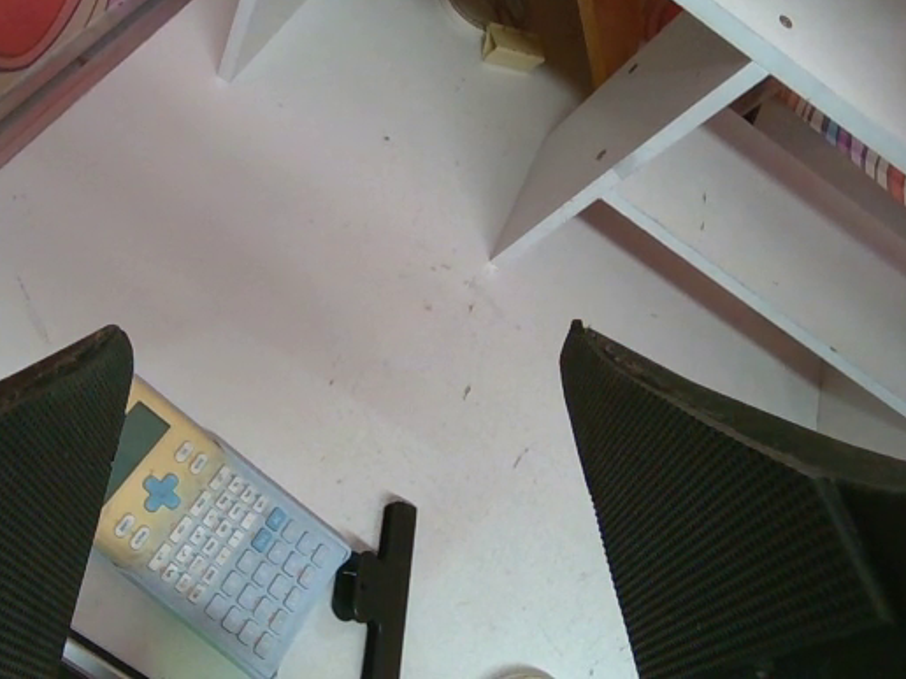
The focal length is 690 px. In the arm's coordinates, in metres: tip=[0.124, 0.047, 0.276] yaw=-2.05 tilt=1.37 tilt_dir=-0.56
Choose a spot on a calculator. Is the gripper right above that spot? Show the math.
Calculator: pixel (199, 525)
Spot straight below the gripper: (174, 498)
Offset right in the image ≈ 0.015 m
Offset up in the image ≈ -0.013 m
Image right, in the arm's axes = (cos(yaw), sin(yaw)) = (cos(-2.05), sin(-2.05)) = (-0.461, -0.887)
Image up, in the arm's axes = (-sin(yaw), cos(yaw)) = (0.887, -0.461)
Move = offset right × image right + offset up × image up = 0.015 × (-0.461, -0.887) + (-0.013) × (0.887, -0.461) = (-0.018, -0.007) m
New position = tip + move = (0.124, 0.047) + (-0.018, -0.007) = (0.106, 0.040) m
Length of the move = √((-0.018)² + (-0.007)²) = 0.019 m
Lined up (within 0.02 m)? 0.019 < 0.02, so yes
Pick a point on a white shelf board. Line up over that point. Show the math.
White shelf board: pixel (748, 214)
Spot straight below the gripper: (174, 498)
Offset right in the image ≈ 0.343 m
Offset up in the image ≈ 0.182 m
Image right, in the arm's axes = (cos(yaw), sin(yaw)) = (cos(-2.05), sin(-2.05)) = (-0.461, -0.887)
Image up, in the arm's axes = (-sin(yaw), cos(yaw)) = (0.887, -0.461)
Move = offset right × image right + offset up × image up = 0.343 × (-0.461, -0.887) + 0.182 × (0.887, -0.461) = (0.003, -0.388) m
New position = tip + move = (0.124, 0.047) + (0.003, -0.388) = (0.127, -0.341) m
Length of the move = √(0.003² + (-0.388)²) = 0.388 m
Lined up before moving (within 0.02 m)? 0.388 ≥ 0.02, so no
